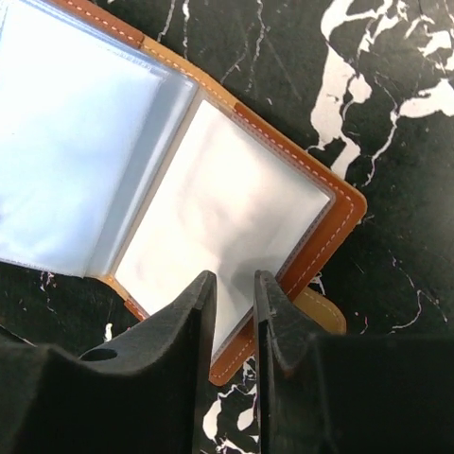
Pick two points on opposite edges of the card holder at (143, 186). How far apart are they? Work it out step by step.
True span ≈ 9.8 cm
Edges: (86, 276), (191, 65)
Apparent span = √((191 − 86)² + (276 − 65)²) = 236 px
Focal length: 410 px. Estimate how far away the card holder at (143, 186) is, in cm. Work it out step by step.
Depth = focal length × true span / apparent span = 410 × 9.8 / 236 = 17.0 cm
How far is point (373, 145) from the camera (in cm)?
13.6
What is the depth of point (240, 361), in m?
0.170
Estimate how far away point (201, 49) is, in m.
0.148
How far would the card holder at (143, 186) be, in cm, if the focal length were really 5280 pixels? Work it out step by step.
Depth = focal length × true span / apparent span = 5280 × 9.8 / 236 = 219.3 cm
